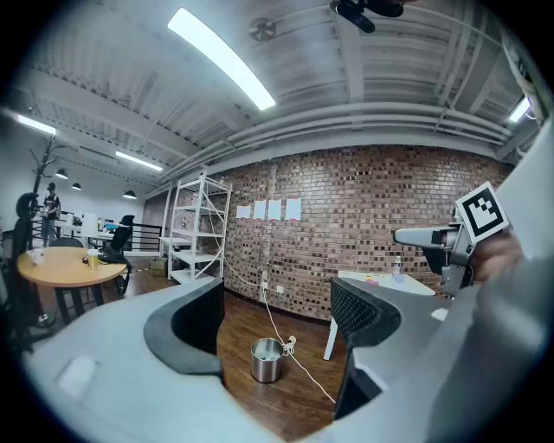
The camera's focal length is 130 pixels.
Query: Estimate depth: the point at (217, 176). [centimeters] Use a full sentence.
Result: The point at (217, 176) has a depth from the camera of 265 centimetres.
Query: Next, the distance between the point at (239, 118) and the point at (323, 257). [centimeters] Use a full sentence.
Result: The straight-line distance between the point at (239, 118) and the point at (323, 257) is 233 centimetres.
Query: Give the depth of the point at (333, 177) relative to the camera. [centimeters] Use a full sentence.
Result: Measured from the camera, the point at (333, 177) is 159 centimetres away.
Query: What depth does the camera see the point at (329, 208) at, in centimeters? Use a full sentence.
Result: Judging by eye, the point at (329, 208) is 157 centimetres from the camera.
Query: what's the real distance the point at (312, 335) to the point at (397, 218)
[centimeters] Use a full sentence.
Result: Measured in 3D, the distance from the point at (312, 335) to the point at (397, 218) is 165 centimetres.
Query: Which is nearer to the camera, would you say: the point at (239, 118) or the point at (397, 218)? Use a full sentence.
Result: Depth-wise, of the point at (239, 118) and the point at (397, 218), the nearer is the point at (397, 218).
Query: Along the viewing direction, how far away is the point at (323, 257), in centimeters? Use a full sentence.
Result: The distance from the camera to the point at (323, 257) is 150 centimetres.
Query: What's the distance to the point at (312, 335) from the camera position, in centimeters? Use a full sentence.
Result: Judging by eye, the point at (312, 335) is 116 centimetres from the camera.
